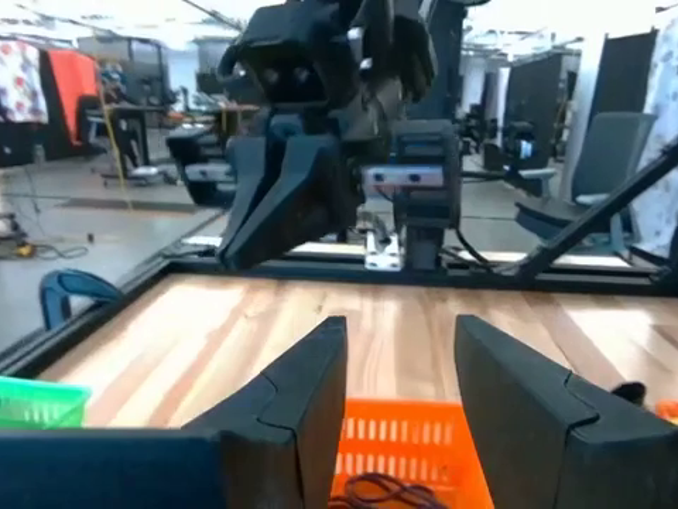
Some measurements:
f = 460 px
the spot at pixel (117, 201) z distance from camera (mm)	4889
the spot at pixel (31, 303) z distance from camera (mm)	2703
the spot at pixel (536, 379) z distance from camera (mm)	70
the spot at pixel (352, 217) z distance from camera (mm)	259
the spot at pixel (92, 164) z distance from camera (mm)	5593
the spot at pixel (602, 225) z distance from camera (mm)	598
